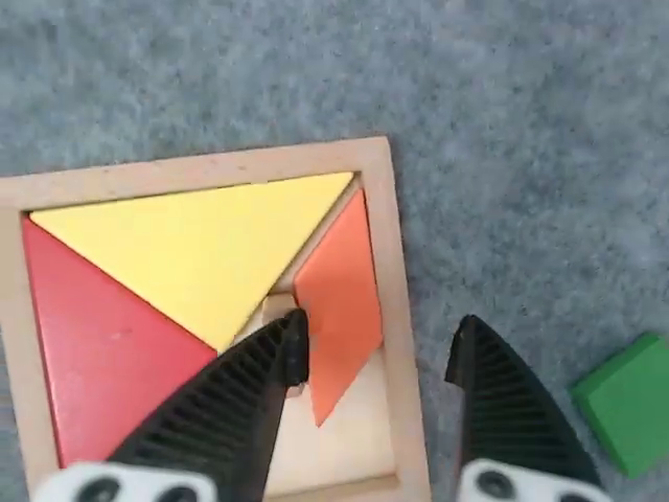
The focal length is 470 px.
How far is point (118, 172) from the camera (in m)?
0.141
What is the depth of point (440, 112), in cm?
16.2
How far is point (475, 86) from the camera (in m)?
0.164
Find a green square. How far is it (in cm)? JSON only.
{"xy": [627, 402], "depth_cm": 16.1}
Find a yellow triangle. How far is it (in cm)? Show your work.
Pixel: (200, 252)
Endpoints: (190, 192), (210, 345)
Apparent size = sqrt((210 - 190)^2 + (345 - 192)^2) = 154 px
True size: about 4.7 cm
Distance = focal length * true size / apparent size = 470 * 4.7 / 154 = 14.3 cm
